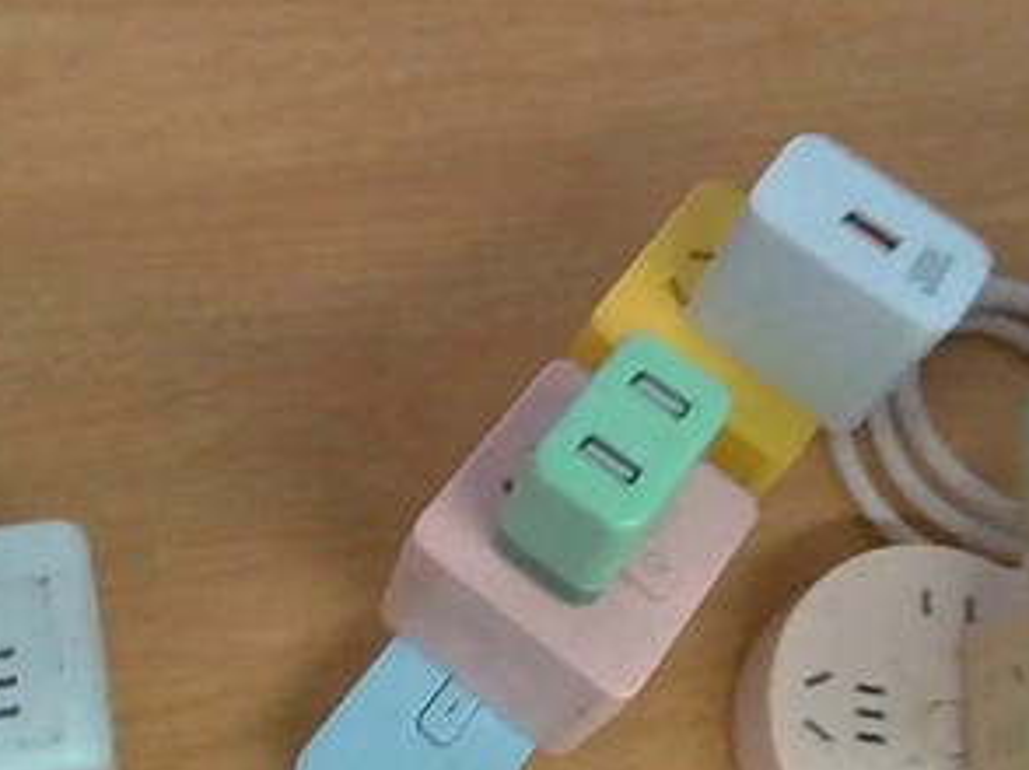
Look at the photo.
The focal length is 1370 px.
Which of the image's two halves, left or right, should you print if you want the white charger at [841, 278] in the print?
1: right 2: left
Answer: 1: right
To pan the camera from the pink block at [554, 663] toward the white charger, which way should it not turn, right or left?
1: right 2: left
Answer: 2: left
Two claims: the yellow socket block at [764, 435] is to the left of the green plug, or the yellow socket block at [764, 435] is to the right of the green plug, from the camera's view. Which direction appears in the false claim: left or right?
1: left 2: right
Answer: 1: left
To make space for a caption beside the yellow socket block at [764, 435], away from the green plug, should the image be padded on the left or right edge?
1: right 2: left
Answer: 1: right
